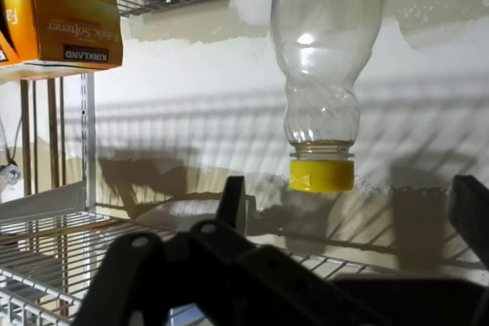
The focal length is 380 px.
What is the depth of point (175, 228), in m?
0.685
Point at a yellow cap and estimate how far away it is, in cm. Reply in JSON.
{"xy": [323, 176], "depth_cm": 19.8}
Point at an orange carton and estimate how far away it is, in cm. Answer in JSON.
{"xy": [35, 15], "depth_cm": 40.4}
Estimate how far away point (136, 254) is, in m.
0.100
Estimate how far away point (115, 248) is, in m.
0.103
